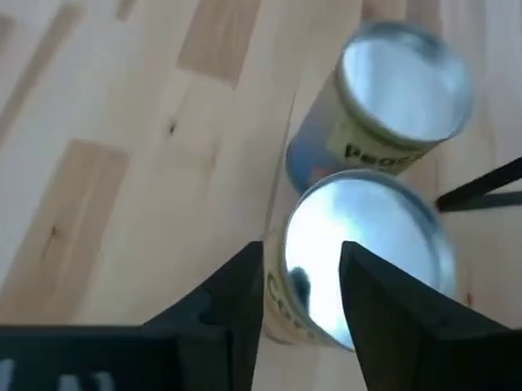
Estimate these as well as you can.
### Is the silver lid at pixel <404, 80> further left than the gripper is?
no

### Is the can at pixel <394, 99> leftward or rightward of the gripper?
right

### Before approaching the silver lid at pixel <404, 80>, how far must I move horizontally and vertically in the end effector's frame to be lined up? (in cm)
4.9cm to the right and 5.0cm up

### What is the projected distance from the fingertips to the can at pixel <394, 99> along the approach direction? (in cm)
6.3cm

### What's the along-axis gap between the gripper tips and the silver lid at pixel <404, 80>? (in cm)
7.1cm

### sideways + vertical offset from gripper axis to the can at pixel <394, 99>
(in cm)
4.2cm to the right and 4.3cm up

